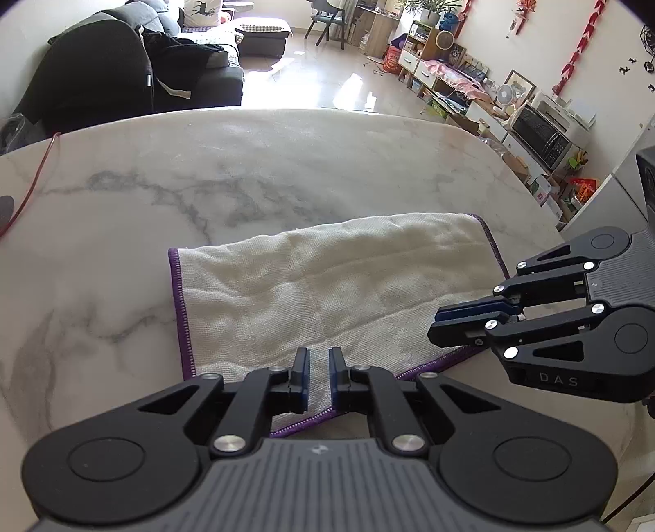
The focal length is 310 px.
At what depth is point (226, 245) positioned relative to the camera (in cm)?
21.6

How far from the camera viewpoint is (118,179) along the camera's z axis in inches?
9.64

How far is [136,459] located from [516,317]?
0.185m

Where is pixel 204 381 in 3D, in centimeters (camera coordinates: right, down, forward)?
(-3.7, 3.2, 8.9)

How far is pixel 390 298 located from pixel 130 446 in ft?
0.659

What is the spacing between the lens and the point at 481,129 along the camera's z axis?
1.865m

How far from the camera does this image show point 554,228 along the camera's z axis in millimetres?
379

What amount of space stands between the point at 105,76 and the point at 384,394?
42.57 inches

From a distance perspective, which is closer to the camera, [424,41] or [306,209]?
[306,209]

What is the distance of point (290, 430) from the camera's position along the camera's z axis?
16.1cm

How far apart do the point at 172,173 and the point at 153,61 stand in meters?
0.944

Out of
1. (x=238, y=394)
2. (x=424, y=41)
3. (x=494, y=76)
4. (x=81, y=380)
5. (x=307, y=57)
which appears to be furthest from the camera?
(x=307, y=57)

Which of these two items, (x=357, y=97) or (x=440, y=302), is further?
(x=357, y=97)

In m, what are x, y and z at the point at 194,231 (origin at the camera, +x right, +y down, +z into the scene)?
(-0.101, -0.040, 0.230)

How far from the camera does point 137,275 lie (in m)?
0.198

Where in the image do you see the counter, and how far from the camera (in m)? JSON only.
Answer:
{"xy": [287, 164], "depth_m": 0.300}

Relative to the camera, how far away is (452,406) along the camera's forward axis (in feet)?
0.230

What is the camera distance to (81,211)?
0.215m
